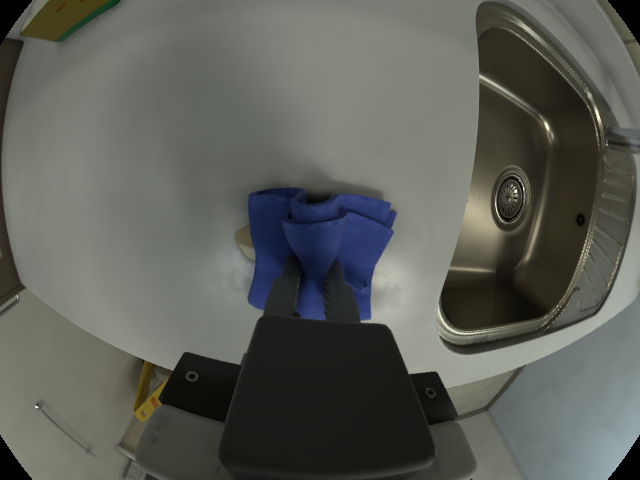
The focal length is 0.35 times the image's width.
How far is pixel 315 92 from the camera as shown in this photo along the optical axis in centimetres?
13.7

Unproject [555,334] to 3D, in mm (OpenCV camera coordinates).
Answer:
(480, 193, 248)

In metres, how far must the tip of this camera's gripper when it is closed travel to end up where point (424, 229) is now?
0.10

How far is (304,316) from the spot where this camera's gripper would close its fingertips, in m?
0.04

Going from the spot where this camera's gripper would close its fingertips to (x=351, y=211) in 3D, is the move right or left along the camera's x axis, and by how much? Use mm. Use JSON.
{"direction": "right", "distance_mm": 27}

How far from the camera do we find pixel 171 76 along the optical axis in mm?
123

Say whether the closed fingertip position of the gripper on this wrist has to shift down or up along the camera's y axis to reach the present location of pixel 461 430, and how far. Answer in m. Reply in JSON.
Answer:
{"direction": "down", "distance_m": 0.029}

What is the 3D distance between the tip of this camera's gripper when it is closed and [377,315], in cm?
8.2

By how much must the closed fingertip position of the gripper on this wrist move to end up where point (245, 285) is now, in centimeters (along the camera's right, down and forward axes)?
(-5.8, 1.8, 1.6)

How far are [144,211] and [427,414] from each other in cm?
23.1

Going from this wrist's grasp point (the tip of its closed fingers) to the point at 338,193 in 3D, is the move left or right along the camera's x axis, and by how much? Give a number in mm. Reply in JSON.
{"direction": "right", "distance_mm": 19}

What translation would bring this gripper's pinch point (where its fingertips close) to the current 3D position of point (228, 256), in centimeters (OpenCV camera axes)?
(-6.9, -0.7, 0.7)

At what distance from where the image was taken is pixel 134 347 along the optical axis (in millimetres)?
215

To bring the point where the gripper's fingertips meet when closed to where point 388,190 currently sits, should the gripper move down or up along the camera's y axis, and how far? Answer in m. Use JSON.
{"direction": "up", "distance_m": 0.058}

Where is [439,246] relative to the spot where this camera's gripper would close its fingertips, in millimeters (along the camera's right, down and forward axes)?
(109, -15, 9)

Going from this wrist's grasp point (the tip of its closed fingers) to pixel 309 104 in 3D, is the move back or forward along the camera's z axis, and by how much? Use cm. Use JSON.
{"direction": "back", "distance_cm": 2.8}

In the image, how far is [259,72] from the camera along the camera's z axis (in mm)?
130

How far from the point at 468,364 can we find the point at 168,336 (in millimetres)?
391

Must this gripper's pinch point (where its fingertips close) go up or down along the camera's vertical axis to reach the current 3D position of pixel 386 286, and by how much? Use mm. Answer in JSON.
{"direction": "down", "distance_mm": 19}

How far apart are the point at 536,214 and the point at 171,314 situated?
653mm
